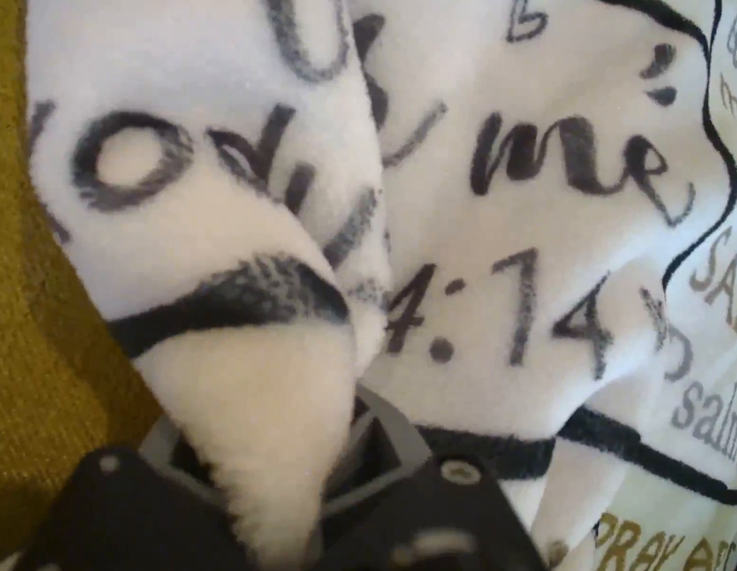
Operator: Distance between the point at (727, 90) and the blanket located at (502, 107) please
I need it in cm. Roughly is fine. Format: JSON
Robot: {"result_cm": 17}
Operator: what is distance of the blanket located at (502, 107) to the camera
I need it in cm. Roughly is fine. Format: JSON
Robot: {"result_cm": 14}
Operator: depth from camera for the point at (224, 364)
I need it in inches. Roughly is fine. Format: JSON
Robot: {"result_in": 3}
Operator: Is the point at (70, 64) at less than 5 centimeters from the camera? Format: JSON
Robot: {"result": false}
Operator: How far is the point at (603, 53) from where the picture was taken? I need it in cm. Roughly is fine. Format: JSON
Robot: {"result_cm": 16}
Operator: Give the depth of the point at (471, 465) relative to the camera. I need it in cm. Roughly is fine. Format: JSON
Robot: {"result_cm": 8}
